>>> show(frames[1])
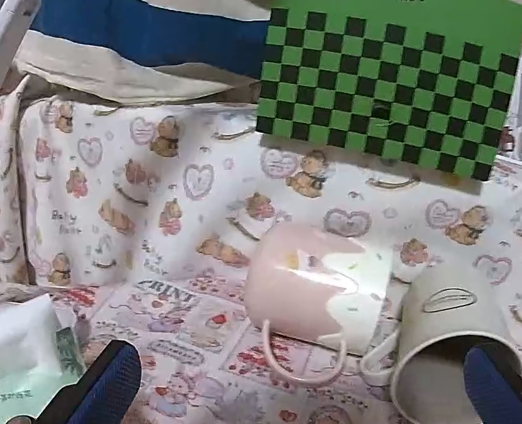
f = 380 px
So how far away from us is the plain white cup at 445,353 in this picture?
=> 25.2 centimetres.
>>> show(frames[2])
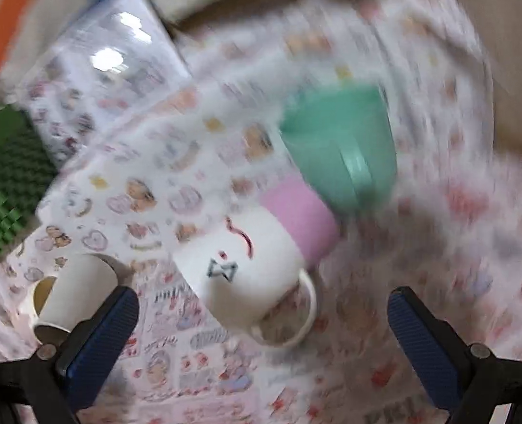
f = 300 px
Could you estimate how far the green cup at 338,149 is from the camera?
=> 19.3 centimetres.
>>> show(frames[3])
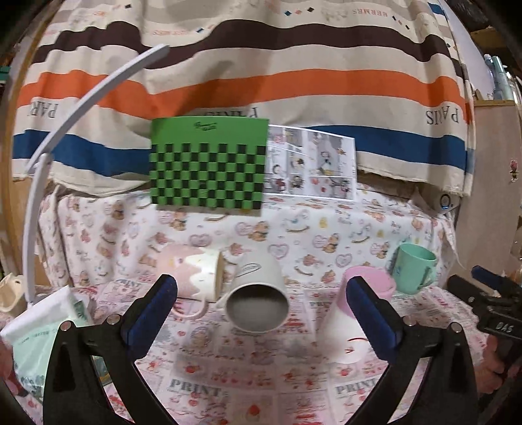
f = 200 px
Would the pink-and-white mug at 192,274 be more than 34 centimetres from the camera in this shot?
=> Nope.
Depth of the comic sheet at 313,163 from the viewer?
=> 40.9 centimetres.
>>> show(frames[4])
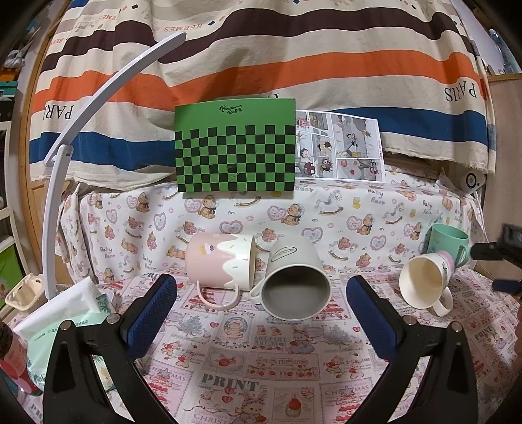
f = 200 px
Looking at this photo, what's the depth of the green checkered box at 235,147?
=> 25.9 centimetres.
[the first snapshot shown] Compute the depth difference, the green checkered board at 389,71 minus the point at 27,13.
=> 7.6 centimetres.
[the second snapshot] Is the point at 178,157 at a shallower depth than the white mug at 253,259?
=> Nope.
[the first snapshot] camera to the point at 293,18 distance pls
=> 23.5 centimetres.
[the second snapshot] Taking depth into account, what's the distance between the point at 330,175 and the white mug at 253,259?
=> 8.6 centimetres.
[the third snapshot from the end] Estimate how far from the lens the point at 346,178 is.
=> 21.1 centimetres.
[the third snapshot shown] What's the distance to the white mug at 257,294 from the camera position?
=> 29.7 centimetres.
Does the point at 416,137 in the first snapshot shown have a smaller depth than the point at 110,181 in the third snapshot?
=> Yep.
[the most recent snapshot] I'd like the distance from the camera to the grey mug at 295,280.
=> 28.2 centimetres.
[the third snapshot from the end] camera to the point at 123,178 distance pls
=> 27.1 centimetres.
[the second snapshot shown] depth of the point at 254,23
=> 30.1 centimetres.
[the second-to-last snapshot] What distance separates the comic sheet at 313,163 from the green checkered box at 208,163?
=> 23.7 centimetres.
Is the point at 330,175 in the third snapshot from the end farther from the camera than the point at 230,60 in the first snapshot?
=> Nope.
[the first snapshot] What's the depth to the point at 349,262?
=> 24.3 centimetres.
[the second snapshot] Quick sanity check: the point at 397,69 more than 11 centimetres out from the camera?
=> Yep.
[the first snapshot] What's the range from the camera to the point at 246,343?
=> 27.2 centimetres.
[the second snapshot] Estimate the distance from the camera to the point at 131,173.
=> 27.0 centimetres.
